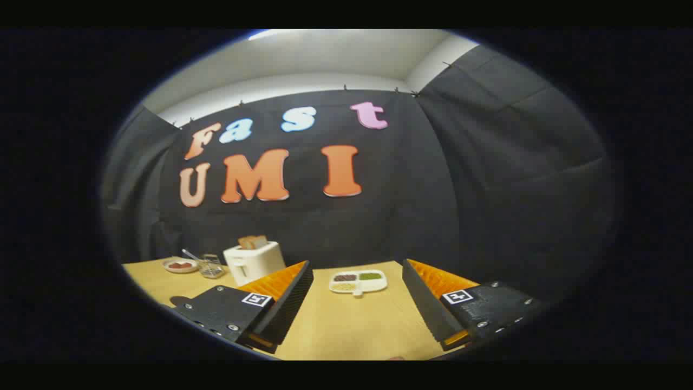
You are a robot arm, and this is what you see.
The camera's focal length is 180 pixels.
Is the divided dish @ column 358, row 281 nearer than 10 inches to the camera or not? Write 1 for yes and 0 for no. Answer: 0
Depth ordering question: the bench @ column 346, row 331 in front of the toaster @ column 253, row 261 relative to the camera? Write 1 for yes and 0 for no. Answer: 1
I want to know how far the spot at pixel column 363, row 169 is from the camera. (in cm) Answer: around 81.3 centimeters
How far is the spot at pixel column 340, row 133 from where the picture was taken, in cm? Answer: around 82.8 centimeters
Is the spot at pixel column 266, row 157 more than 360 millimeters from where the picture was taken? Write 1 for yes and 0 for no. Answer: 1
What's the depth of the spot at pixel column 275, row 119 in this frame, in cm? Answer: around 81.9 centimeters
